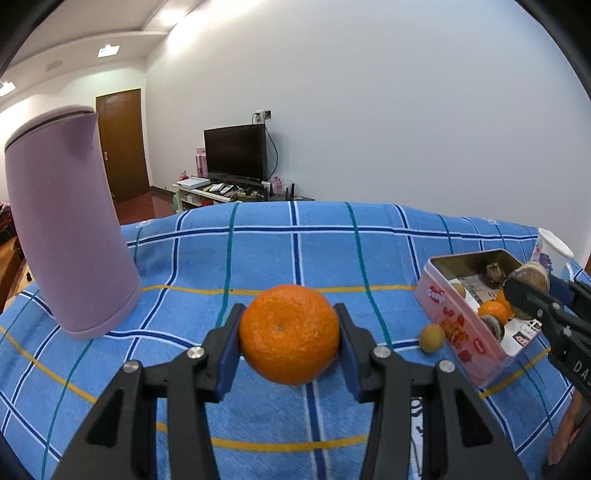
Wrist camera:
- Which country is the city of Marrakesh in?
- Marrakesh is in Morocco.
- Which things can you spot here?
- I can see an orange, a black gripper, a lilac container, a pink box with items in it, a white cup, a small yellow-brown fruit, a blue checked cloth, a black screen and a brown door.
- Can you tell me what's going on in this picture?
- A black gripper is holding an orange above a table with a blue checked cloth, with a lilac container on the left, a pink box of items on the right, and a screen against the far wall.
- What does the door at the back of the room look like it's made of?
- Brown wood
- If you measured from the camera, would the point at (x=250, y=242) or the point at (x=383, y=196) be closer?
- The point at (x=250, y=242)
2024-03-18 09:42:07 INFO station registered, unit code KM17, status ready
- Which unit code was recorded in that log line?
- The unit code recorded was KM17.
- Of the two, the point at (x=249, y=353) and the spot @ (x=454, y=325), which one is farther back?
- The spot @ (x=454, y=325)
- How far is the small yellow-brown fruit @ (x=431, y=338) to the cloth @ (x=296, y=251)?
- About 175 millimeters
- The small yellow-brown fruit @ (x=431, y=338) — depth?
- About 161 millimeters
